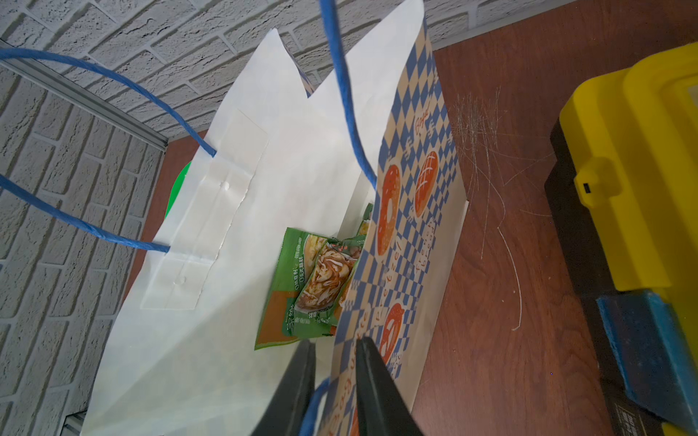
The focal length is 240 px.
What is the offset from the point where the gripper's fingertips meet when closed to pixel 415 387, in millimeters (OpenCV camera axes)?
(93, 145, 203)

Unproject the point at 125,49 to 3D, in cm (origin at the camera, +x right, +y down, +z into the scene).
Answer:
(-45.4, -32.9, 52.1)

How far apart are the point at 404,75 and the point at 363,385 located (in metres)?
0.11

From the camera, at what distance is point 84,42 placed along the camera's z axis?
512 millimetres

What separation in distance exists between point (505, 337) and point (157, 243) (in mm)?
361

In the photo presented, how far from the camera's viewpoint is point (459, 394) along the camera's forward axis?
287mm

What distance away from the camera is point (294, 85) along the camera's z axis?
19.7 centimetres

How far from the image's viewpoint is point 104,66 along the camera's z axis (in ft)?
1.86

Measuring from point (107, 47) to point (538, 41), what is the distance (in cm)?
80.9

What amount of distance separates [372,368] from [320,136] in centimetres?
20.2

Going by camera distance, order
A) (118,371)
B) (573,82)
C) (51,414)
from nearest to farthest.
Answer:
(118,371) → (573,82) → (51,414)

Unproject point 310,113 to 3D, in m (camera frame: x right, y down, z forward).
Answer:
(-0.025, -0.084, 0.217)

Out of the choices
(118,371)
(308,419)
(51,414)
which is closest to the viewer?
(308,419)

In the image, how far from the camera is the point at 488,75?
381 mm

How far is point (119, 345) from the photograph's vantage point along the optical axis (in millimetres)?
168

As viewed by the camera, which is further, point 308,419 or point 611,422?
point 611,422

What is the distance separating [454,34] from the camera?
0.44 meters

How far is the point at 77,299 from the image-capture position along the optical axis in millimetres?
625

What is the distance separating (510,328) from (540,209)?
0.14 meters

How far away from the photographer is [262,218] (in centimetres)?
24.1

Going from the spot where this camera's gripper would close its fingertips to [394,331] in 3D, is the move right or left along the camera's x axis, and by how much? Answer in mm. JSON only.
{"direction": "right", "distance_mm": 40}

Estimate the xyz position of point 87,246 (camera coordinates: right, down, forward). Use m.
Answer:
(-0.665, 0.079, 0.647)

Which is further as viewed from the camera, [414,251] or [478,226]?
[478,226]

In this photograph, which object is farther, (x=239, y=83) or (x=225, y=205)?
(x=225, y=205)

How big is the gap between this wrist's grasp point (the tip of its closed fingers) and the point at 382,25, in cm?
15.1

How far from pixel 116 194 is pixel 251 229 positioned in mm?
733

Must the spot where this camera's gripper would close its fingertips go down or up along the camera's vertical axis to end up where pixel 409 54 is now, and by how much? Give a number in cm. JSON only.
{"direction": "up", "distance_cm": 11.5}
